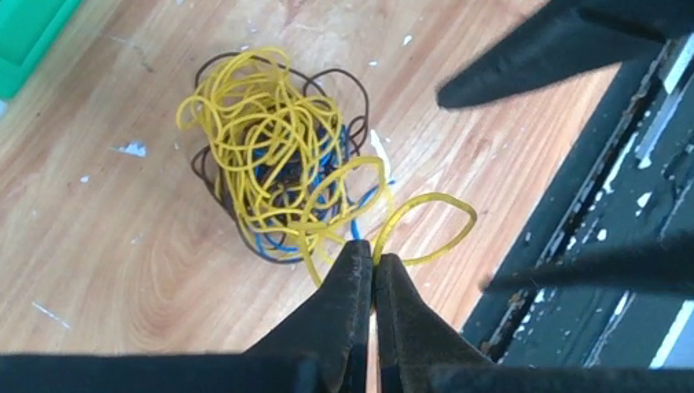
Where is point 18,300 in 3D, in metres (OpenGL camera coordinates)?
(-0.164, -0.052, -0.304)

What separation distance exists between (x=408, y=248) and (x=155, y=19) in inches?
7.59

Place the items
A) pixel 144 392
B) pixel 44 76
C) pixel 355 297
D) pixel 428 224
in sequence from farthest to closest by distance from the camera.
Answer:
1. pixel 428 224
2. pixel 44 76
3. pixel 355 297
4. pixel 144 392

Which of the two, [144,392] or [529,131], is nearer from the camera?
[144,392]

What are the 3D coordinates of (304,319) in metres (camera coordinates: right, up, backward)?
(-0.007, -0.020, -0.096)

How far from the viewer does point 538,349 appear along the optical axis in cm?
40.4

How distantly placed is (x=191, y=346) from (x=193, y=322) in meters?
0.014

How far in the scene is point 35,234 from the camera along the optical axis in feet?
0.993

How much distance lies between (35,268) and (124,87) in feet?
0.333

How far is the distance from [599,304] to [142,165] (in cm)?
31.9

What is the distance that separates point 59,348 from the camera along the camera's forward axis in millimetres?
312

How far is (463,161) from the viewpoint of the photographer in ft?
1.220

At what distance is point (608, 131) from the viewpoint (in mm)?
413

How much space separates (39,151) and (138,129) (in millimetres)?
48

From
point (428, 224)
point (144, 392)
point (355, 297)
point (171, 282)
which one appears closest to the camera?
point (144, 392)

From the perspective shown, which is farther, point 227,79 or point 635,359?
point 635,359

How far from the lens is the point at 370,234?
14.09 inches

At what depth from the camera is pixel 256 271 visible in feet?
1.112

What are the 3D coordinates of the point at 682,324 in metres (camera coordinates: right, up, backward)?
(0.256, -0.098, -0.440)

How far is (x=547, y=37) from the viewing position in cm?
13.0

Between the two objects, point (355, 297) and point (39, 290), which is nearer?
point (355, 297)

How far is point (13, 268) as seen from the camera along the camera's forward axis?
0.988ft

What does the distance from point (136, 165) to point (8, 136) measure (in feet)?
0.197
